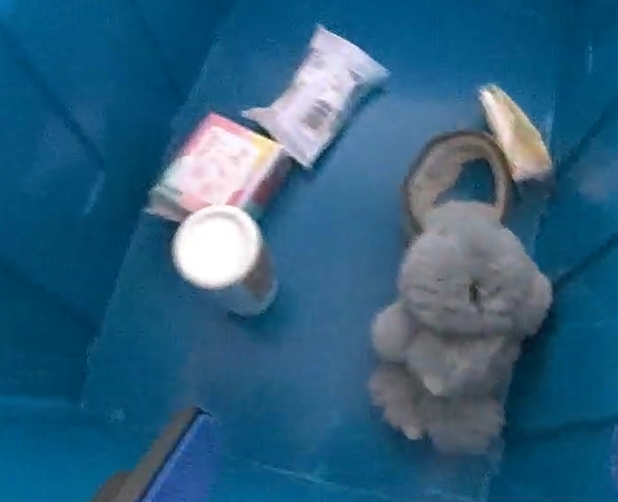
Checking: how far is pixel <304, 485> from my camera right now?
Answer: 0.283 m.
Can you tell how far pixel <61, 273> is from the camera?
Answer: 0.284 m.
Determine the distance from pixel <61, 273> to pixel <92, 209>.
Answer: 0.039 m.
